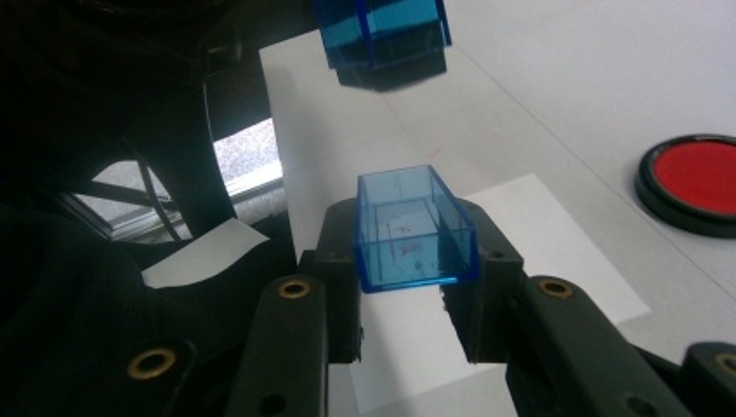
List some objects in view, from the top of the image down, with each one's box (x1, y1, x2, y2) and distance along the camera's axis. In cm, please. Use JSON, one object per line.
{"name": "red ink pad", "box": [635, 136, 736, 238], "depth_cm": 20.4}
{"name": "white paper sheet", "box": [351, 175, 649, 414], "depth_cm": 19.4}
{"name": "white paper sheet", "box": [142, 219, 267, 288], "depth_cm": 32.0}

